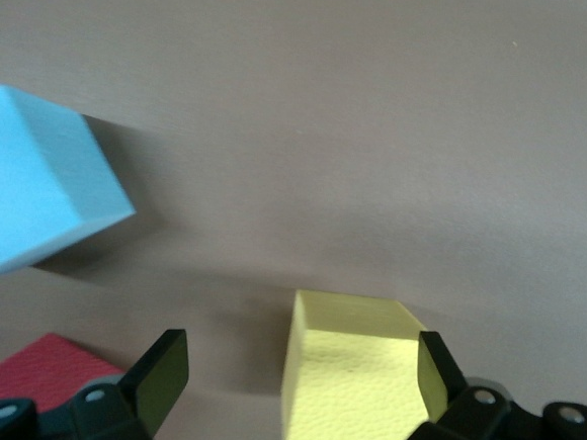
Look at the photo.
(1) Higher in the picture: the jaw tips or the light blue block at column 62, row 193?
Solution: the light blue block at column 62, row 193
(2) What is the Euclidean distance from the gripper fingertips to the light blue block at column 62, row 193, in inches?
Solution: 4.5
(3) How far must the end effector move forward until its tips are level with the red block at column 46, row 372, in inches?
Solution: 0.6
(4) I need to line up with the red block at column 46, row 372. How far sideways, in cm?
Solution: left by 12.0
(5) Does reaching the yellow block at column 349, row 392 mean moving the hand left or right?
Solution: right
